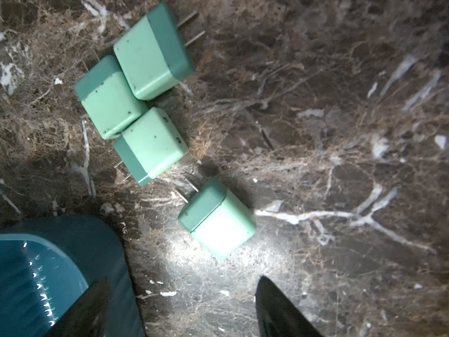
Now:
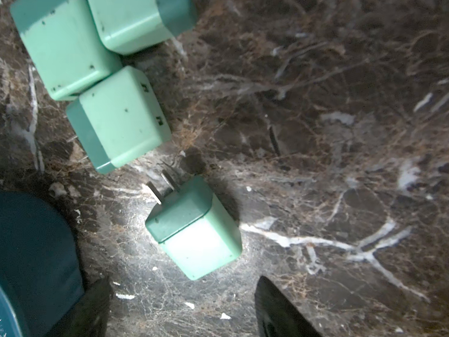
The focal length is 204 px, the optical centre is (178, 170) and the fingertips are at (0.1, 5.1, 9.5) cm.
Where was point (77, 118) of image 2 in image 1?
[122, 148]
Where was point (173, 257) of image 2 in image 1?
[203, 243]
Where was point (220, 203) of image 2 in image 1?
[233, 195]
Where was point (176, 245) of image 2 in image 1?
[204, 232]
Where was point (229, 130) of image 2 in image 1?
[231, 138]
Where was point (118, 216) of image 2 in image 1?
[155, 222]
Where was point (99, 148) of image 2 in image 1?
[139, 166]
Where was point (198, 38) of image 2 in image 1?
[198, 79]
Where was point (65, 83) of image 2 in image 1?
[112, 126]
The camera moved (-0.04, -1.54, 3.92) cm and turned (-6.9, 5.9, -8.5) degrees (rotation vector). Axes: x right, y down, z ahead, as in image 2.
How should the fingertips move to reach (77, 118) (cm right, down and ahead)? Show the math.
In image 1: (122, 148)
Lens distortion: small
Corrected for the turn = (122, 148) rotated by (6.9, -5.9, 8.5) degrees = (103, 111)
Shift in x = 103 - 77 = 26 px
Pixels from centre = 103 - 178 = -75 px
Depth = (focal length * move right - pixels from centre * move ahead) / shift = (204 * (-0.04) - (-75) * 3.92) / 26 = (-8.16 - (-294)) / 26 = 285.84 / 26 = 11.0 cm
Right of the camera: about -5.5 cm
Down from the camera: about -2.6 cm
Offset = (right, down, depth) - fingertips = (-5.5, -2.6, 11.0) - (0.1, 5.1, 9.5) = (-5.6, -7.7, 1.5) cm
Between the fingers? no
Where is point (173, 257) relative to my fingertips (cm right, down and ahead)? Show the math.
In image 1: (203, 243)
Lens distortion: small
Corrected for the turn = (203, 243) rotated by (6.9, -5.9, 8.5) degrees = (173, 217)
Shift in y = 217 - 257 = -40 px
Pixels from centre = 217 - 170 = 47 px
Depth = (focal length * move down - pixels from centre * move ahead) / shift = (204 * (-1.54) - 47 * 3.92) / (-40) = (-314.16 - 184.24) / (-40) = -498.4 / (-40) = 12.5 cm
Right of the camera: about -0.3 cm
Down from the camera: about 4.9 cm
Offset = (right, down, depth) - fingertips = (-0.3, 4.9, 12.5) - (0.1, 5.1, 9.5) = (-0.4, -0.2, 3.0) cm
Between the fingers? no
